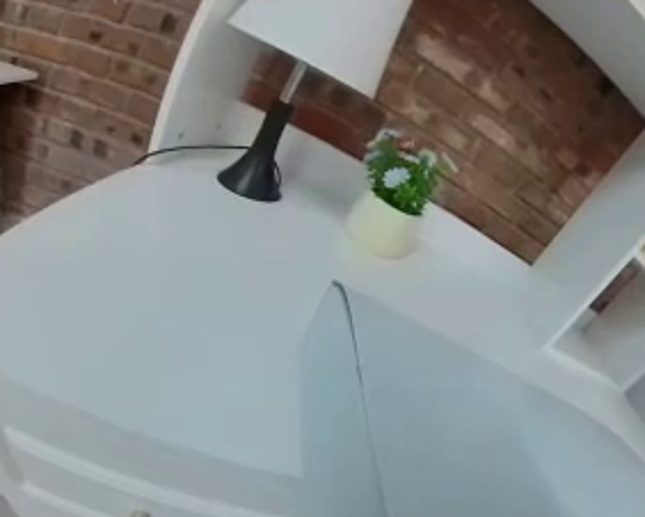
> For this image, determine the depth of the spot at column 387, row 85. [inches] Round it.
approximately 28 inches
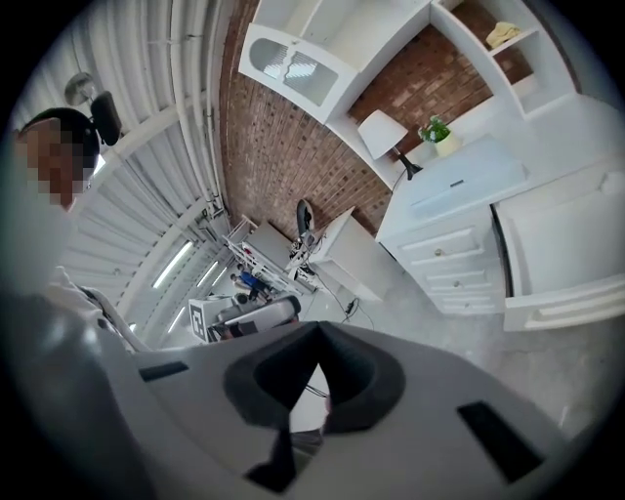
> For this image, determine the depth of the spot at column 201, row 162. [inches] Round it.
approximately 59 inches
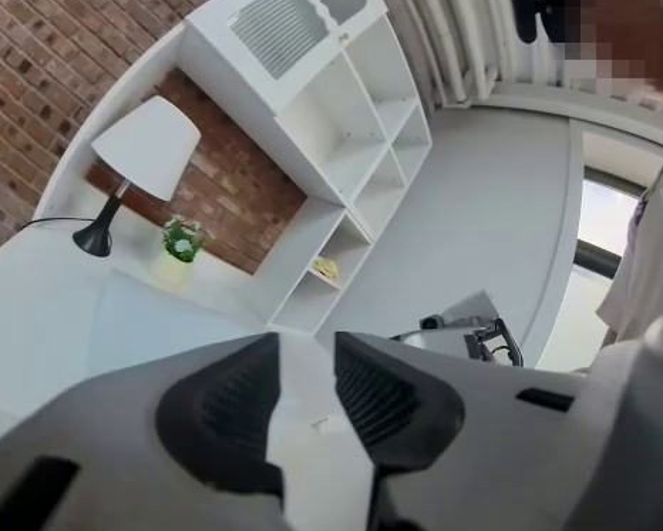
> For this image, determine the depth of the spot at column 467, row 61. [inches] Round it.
approximately 42 inches
